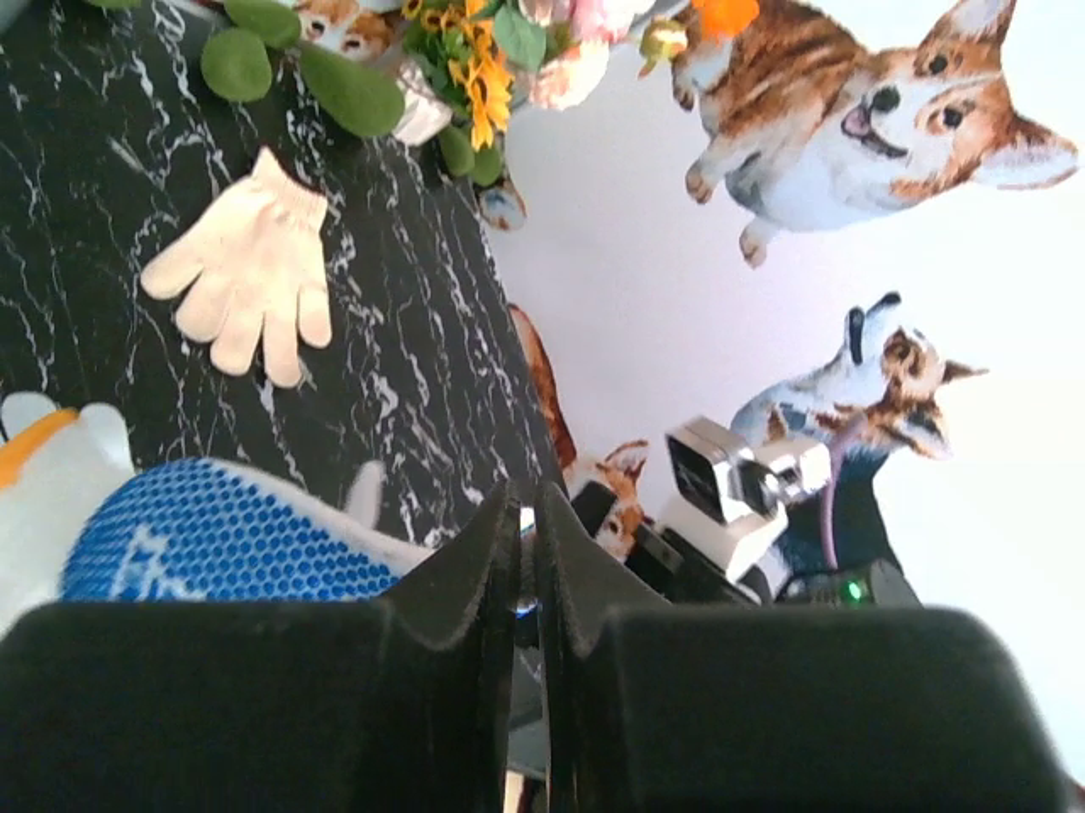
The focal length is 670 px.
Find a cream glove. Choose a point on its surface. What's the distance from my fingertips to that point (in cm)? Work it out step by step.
Where the fingertips would meet: at (526, 495), depth ≈ 14.9 cm
Cream glove: at (255, 253), depth ≈ 53.0 cm
Ahead = object depth - fingertip depth = 53.0 - 14.9 = 38.1 cm
Right of the fingertips ≈ -21.9 cm
Down from the fingertips ≈ -14.6 cm
Total distance = sqrt(ahead^2 + right^2 + down^2) = sqrt(38.1^2 + (-21.9)^2 + (-14.6)^2) = 46.3 cm
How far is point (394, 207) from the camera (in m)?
0.711
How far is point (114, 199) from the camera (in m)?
0.456
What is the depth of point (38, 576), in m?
0.343
